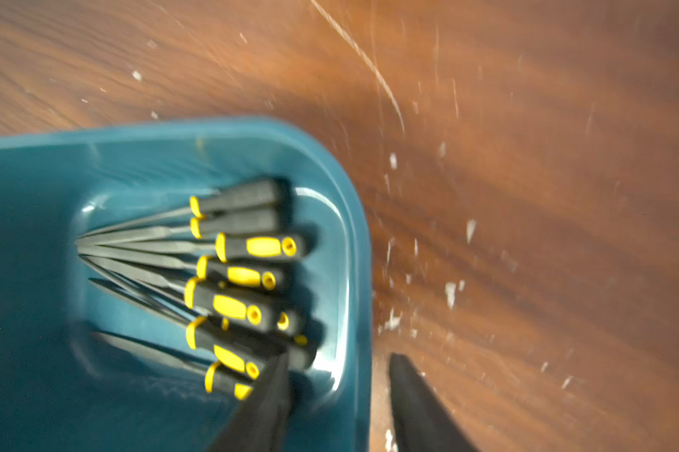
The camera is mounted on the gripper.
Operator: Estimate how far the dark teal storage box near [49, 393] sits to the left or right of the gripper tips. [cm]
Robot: 18.6 centimeters left or so.
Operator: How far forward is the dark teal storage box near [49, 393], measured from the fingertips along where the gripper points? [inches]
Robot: Around 1.6 inches to go.
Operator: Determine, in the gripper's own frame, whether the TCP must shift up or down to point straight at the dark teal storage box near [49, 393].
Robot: It's down.
